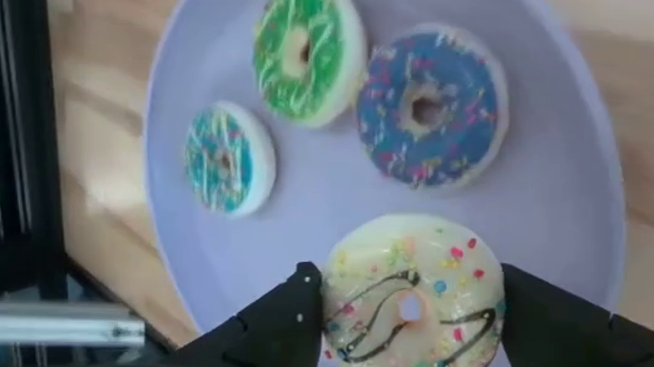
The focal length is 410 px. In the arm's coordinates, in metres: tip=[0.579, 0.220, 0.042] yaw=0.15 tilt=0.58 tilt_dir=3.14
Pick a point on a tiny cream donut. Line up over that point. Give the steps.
Tiny cream donut: pixel (414, 288)
Where the gripper would land: (408, 278)
Error right in the picture ≈ 0.009 m
Error up in the picture ≈ 0.006 m (as if seen from straight overhead; perspective puts the point's pixel below the landing spot)
Picture right, in the arm's axes = (cos(yaw), sin(yaw)) = (cos(0.15), sin(0.15)) = (0.989, 0.149)
Picture up, in the arm's axes = (-sin(yaw), cos(yaw)) = (-0.149, 0.989)
Move = error right × picture right + error up × picture up = 0.009 × (0.989, 0.149) + 0.006 × (-0.149, 0.989) = (0.008, 0.007) m
New position = tip + move = (0.579, 0.220) + (0.008, 0.007) = (0.587, 0.227) m
Length of the move = √(0.008² + 0.007²) = 0.011 m
Already lined up (within 0.02 m)? 0.011 < 0.02, so yes
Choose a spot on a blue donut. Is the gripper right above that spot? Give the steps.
Blue donut: pixel (431, 70)
Where the gripper would land: (408, 278)
Error right in the picture ≈ -0.007 m (as if seen from straight overhead; perspective puts the point's pixel right of the landing spot)
Error up in the picture ≈ 0.055 m
Picture right, in the arm's axes = (cos(yaw), sin(yaw)) = (cos(0.15), sin(0.15)) = (0.989, 0.149)
Picture up, in the arm's axes = (-sin(yaw), cos(yaw)) = (-0.149, 0.989)
Move = error right × picture right + error up × picture up = -0.007 × (0.989, 0.149) + 0.055 × (-0.149, 0.989) = (-0.015, 0.053) m
New position = tip + move = (0.579, 0.220) + (-0.015, 0.053) = (0.564, 0.273) m
Length of the move = √((-0.015)² + 0.053²) = 0.055 m
Lined up (within 0.02 m)? 0.055 ≥ 0.02, so no
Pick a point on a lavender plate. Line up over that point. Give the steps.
Lavender plate: pixel (541, 206)
Where the gripper would land: (408, 278)
Error right in the picture ≈ 0.026 m
Error up in the picture ≈ 0.017 m
Picture right, in the arm's axes = (cos(yaw), sin(yaw)) = (cos(0.15), sin(0.15)) = (0.989, 0.149)
Picture up, in the arm's axes = (-sin(yaw), cos(yaw)) = (-0.149, 0.989)
Move = error right × picture right + error up × picture up = 0.026 × (0.989, 0.149) + 0.017 × (-0.149, 0.989) = (0.023, 0.021) m
New position = tip + move = (0.579, 0.220) + (0.023, 0.021) = (0.602, 0.241) m
Length of the move = √(0.023² + 0.021²) = 0.031 m
Already lined up (within 0.02 m)? 0.031 ≥ 0.02, so no
